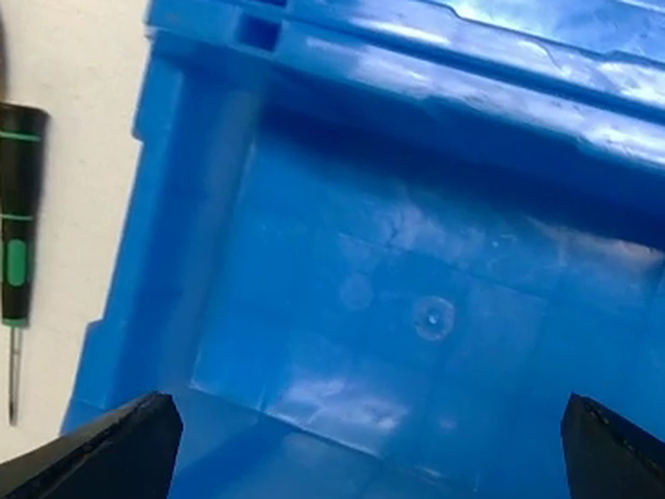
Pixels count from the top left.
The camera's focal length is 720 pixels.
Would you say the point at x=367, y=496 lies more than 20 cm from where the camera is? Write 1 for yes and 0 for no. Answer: 1
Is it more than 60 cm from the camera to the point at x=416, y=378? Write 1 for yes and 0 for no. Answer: 0
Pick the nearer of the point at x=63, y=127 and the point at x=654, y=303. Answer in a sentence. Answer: The point at x=654, y=303 is nearer the lens.
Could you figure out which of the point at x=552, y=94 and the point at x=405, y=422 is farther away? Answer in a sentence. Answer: The point at x=405, y=422 is farther.
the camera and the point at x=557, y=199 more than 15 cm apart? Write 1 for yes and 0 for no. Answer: 1
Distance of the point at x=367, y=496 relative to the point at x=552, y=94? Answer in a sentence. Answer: I get 15.8 cm.
